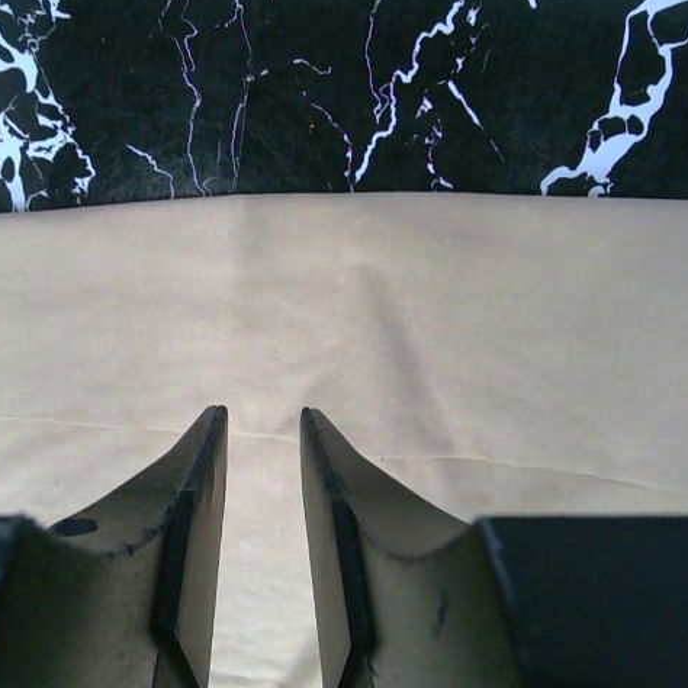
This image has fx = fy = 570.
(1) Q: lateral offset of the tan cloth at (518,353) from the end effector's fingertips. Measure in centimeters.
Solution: It comes to 9.4 cm right.
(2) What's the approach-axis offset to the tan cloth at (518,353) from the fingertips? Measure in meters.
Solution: The tan cloth at (518,353) is 0.050 m ahead.
